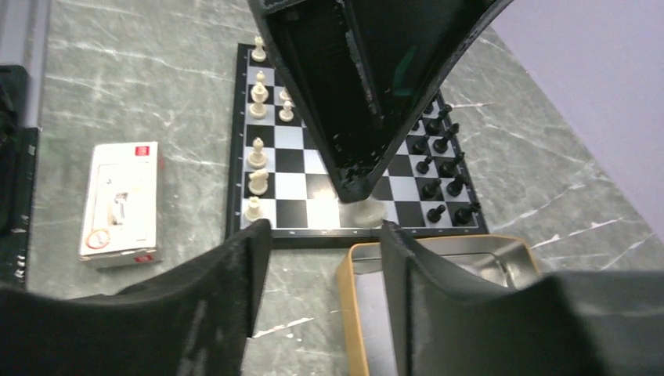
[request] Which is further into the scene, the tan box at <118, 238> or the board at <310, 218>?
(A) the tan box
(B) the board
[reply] B
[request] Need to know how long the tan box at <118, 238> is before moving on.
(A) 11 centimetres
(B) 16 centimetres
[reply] A
